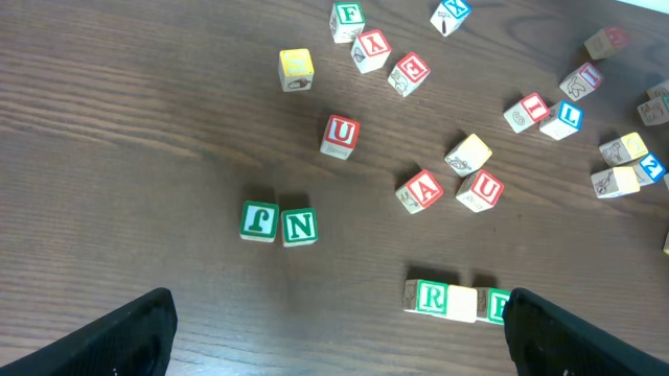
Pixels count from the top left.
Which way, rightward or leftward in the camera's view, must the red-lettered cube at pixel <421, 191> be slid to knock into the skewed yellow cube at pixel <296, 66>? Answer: leftward
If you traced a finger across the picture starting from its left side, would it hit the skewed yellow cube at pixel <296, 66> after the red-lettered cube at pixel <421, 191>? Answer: no
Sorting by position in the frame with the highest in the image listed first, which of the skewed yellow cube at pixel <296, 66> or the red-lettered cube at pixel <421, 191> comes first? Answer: the skewed yellow cube
